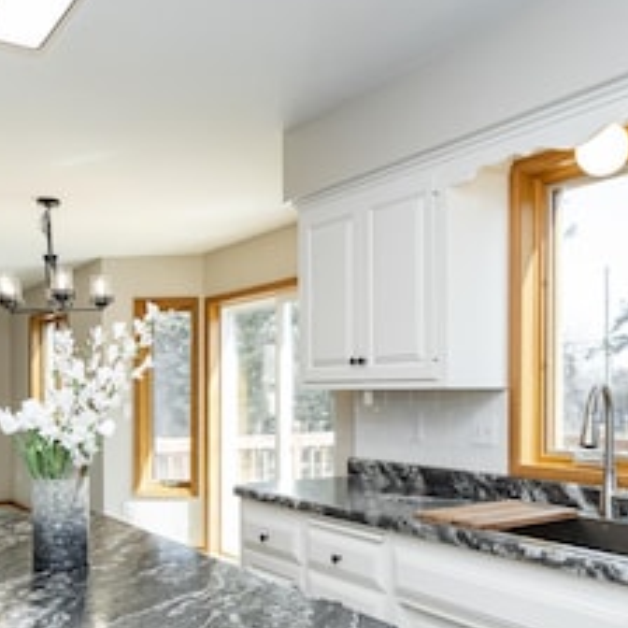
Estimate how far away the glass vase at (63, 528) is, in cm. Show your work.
Endpoints: (58, 476), (60, 573)
Real span ~ 20.2 cm
Span in the image = sqrt((60 - 58)**2 + (573 - 476)**2) = 97 px
Focal length ~ 830 px
Distance from the camera = focal length * real span / span in the image = 830 * 20.2 / 97 = 172.8 cm
